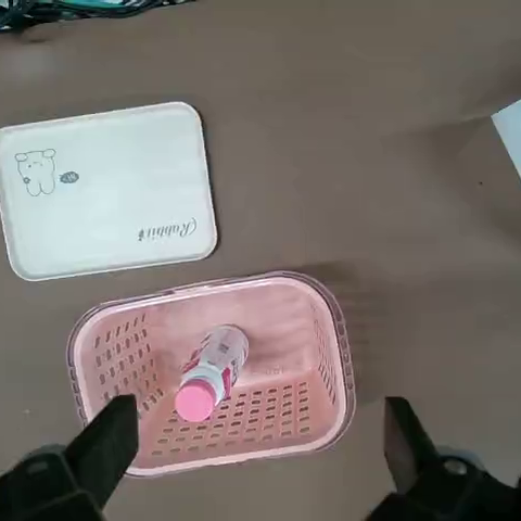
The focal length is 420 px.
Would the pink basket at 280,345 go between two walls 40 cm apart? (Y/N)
Y

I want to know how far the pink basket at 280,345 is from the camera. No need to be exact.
0.61 m

